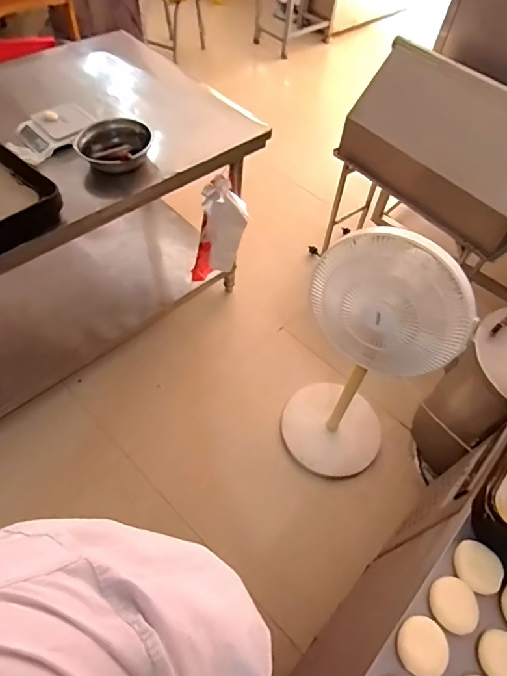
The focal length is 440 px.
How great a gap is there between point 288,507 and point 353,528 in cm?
20.8

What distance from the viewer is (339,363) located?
1.63 m

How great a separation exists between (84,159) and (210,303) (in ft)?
2.44

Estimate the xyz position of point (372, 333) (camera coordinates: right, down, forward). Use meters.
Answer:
(0.244, -0.009, 0.914)

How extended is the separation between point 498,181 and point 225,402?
1.10 metres

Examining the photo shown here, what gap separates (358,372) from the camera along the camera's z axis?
124.0 cm

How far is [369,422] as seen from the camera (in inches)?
57.79

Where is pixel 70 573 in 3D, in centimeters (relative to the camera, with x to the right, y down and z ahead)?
(-7.6, 9.8, 18.5)

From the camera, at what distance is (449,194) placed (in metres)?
1.38

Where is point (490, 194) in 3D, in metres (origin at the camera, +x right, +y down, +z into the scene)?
(0.684, -0.416, 1.285)

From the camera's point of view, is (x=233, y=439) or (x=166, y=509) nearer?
(x=166, y=509)

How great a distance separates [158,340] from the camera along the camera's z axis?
5.324ft

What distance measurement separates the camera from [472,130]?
51.22 inches

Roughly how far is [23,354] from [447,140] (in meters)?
1.48

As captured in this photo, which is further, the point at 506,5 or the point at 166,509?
the point at 506,5

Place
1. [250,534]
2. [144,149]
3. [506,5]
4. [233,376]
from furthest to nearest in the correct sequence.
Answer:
[506,5] → [233,376] → [250,534] → [144,149]

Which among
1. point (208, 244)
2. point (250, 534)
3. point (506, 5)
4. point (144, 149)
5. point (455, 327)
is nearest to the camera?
point (455, 327)

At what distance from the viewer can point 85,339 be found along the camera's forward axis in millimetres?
1501

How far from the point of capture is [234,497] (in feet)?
4.54

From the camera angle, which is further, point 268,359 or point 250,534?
point 268,359

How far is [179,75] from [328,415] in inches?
62.83

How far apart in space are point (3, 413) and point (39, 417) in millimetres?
100

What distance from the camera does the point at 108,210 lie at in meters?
1.07
